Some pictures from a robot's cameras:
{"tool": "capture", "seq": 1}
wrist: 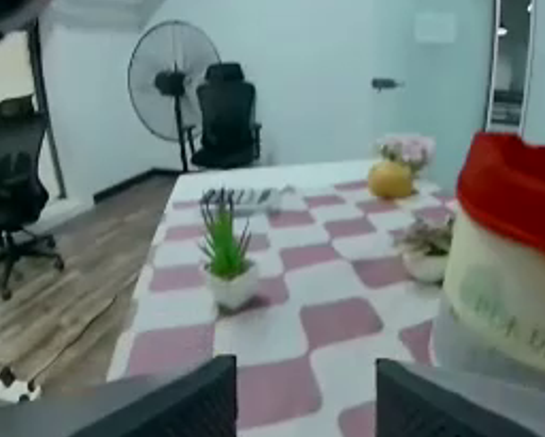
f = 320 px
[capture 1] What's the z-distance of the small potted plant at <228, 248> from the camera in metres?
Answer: approximately 0.34 m
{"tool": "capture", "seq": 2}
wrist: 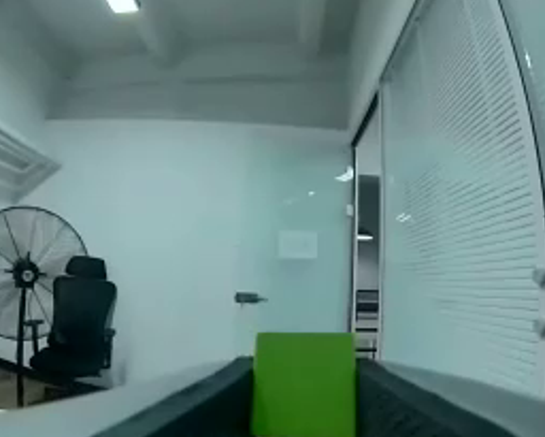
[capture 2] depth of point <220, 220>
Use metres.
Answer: approximately 2.59 m
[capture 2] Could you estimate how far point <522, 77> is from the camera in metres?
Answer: approximately 0.57 m
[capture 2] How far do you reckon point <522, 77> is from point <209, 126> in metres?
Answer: approximately 2.54 m
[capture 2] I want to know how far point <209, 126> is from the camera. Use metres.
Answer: approximately 2.79 m
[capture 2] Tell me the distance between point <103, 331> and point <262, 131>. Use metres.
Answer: approximately 2.13 m
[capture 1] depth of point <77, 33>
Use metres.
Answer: approximately 2.39 m
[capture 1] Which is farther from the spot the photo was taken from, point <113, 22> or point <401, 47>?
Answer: point <113, 22>
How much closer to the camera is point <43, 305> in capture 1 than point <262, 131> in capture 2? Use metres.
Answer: 1.15 m
